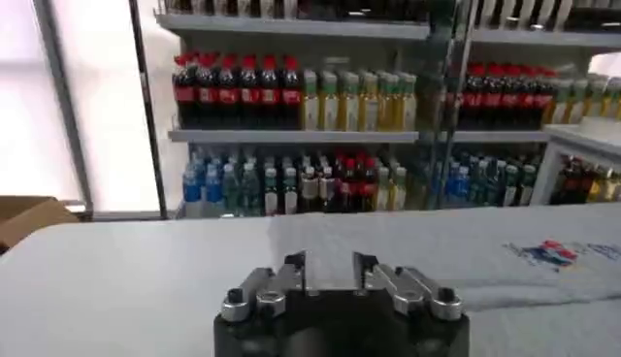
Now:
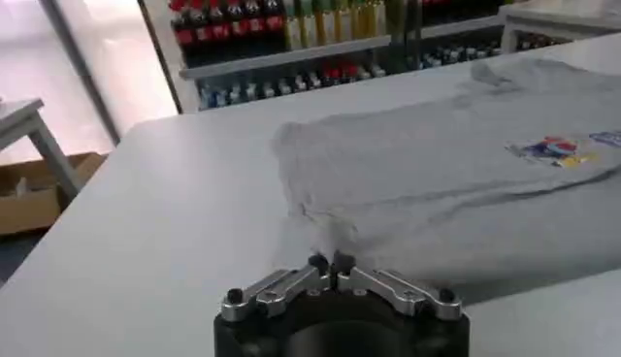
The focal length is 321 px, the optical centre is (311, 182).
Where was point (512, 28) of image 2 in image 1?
[554, 149]
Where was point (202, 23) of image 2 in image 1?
[208, 84]
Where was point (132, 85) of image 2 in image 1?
[119, 132]
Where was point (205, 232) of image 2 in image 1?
out of view
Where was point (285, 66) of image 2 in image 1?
[294, 145]
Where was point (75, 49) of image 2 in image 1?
[64, 84]
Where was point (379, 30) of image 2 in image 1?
[407, 125]
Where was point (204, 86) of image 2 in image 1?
[196, 149]
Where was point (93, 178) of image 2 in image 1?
out of view
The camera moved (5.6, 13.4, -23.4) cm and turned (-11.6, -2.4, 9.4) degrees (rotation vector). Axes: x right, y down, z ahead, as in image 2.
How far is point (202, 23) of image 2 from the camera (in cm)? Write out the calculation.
Same point in image 1: (208, 84)
Lens distortion: small
With the camera's turn undone = (208, 84) rotated by (11.6, 2.4, -9.4) degrees = (194, 29)
Parallax in x = 194 - 202 = -8 px, too small to triangulate
Depth: about 122.2 cm
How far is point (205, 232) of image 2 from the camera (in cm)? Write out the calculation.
Same point in image 1: out of view, so can't triangulate
Depth: about 32.0 cm
